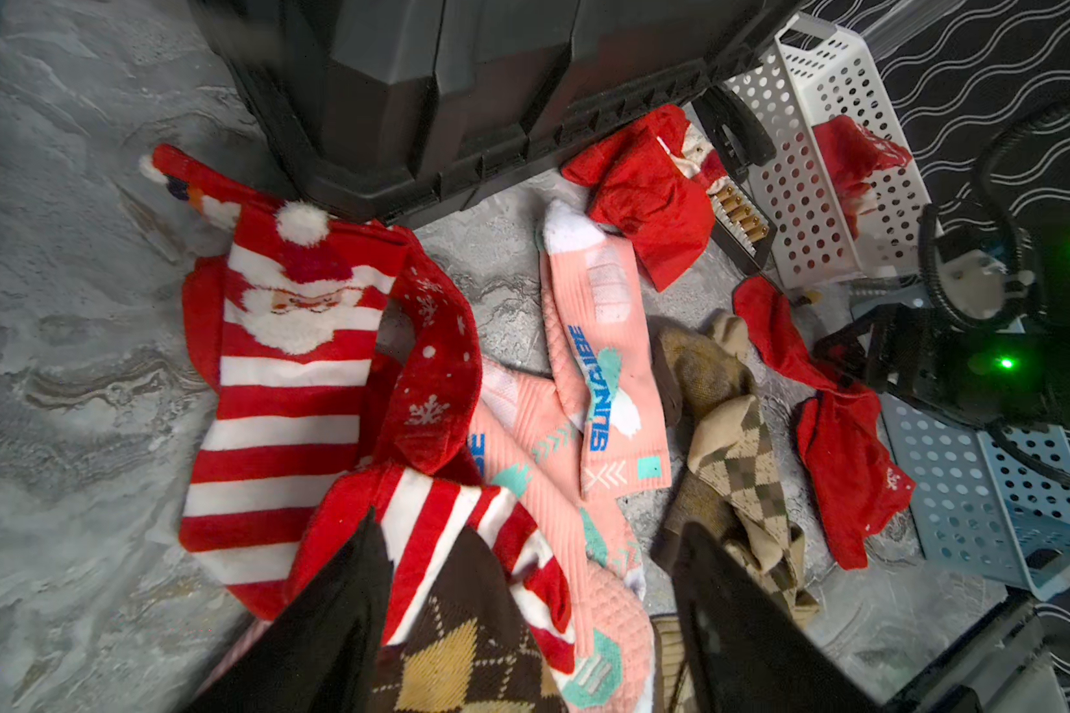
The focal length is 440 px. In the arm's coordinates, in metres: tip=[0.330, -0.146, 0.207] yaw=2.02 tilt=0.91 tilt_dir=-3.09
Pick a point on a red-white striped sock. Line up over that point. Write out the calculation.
Red-white striped sock: at (419, 527)
Spot straight below the gripper: (417, 509)
Offset right in the image: about 0.003 m
Offset up in the image: about -0.007 m
Image right, in the arm's axes = (cos(yaw), sin(yaw)) = (cos(2.02), sin(2.02)) = (-0.434, 0.901)
Image up, in the arm's axes = (-sin(yaw), cos(yaw)) = (-0.901, -0.434)
Move = offset right * image right + offset up * image up = 0.003 * (-0.434, 0.901) + (-0.007) * (-0.901, -0.434) = (0.005, 0.006) m
Goal = tip + move = (0.330, -0.146) + (0.005, 0.006) = (0.335, -0.140) m
Length of the move = sqrt(0.005^2 + 0.006^2) = 0.008 m
Already lined up (within 0.02 m)? 0.008 < 0.02, so yes
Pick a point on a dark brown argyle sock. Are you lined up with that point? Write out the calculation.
Dark brown argyle sock: at (467, 610)
Spot straight below the gripper: (417, 509)
Offset right in the image: about 0.032 m
Offset up in the image: about -0.043 m
Image right, in the arm's axes = (cos(yaw), sin(yaw)) = (cos(2.02), sin(2.02)) = (-0.434, 0.901)
Image up, in the arm's axes = (-sin(yaw), cos(yaw)) = (-0.901, -0.434)
Move = offset right * image right + offset up * image up = 0.032 * (-0.434, 0.901) + (-0.043) * (-0.901, -0.434) = (0.025, 0.047) m
Goal = tip + move = (0.330, -0.146) + (0.025, 0.047) = (0.355, -0.099) m
Length of the move = sqrt(0.025^2 + 0.047^2) = 0.053 m
Lined up (within 0.02 m)? 0.053 >= 0.02, so no
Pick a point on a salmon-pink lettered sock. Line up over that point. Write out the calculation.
Salmon-pink lettered sock: at (601, 366)
Spot straight below the gripper: (417, 509)
Offset right in the image: about 0.133 m
Offset up in the image: about 0.082 m
Image right, in the arm's axes = (cos(yaw), sin(yaw)) = (cos(2.02), sin(2.02)) = (-0.434, 0.901)
Image up, in the arm's axes = (-sin(yaw), cos(yaw)) = (-0.901, -0.434)
Move = offset right * image right + offset up * image up = 0.133 * (-0.434, 0.901) + 0.082 * (-0.901, -0.434) = (-0.132, 0.084) m
Goal = tip + move = (0.330, -0.146) + (-0.132, 0.084) = (0.198, -0.062) m
Length of the move = sqrt((-0.132)^2 + 0.084^2) = 0.156 m
Already lined up (within 0.02 m)? 0.156 >= 0.02, so no
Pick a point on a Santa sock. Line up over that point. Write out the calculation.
Santa sock: at (299, 353)
Spot straight below the gripper: (417, 509)
Offset right in the image: about -0.058 m
Offset up in the image: about 0.070 m
Image right, in the arm's axes = (cos(yaw), sin(yaw)) = (cos(2.02), sin(2.02)) = (-0.434, 0.901)
Image up, in the arm's axes = (-sin(yaw), cos(yaw)) = (-0.901, -0.434)
Move = offset right * image right + offset up * image up = -0.058 * (-0.434, 0.901) + 0.070 * (-0.901, -0.434) = (-0.038, -0.083) m
Goal = tip + move = (0.330, -0.146) + (-0.038, -0.083) = (0.292, -0.229) m
Length of the move = sqrt((-0.038)^2 + (-0.083)^2) = 0.091 m
Already lined up (within 0.02 m)? 0.091 >= 0.02, so no
